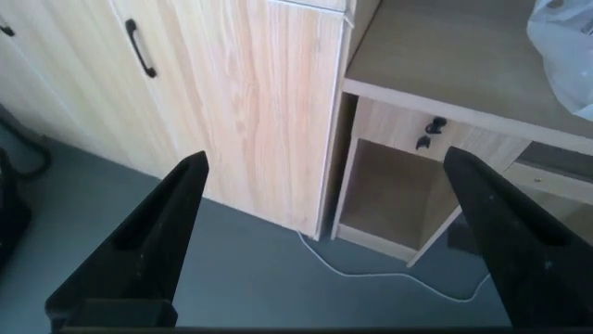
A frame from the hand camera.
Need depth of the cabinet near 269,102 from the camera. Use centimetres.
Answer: 57.5 cm
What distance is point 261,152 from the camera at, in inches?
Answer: 27.5 in
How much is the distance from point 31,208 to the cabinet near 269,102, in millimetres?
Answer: 978 mm
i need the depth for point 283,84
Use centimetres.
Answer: 53.3 cm
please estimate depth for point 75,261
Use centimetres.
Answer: 92.7 cm
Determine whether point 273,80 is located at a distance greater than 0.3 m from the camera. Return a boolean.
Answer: True
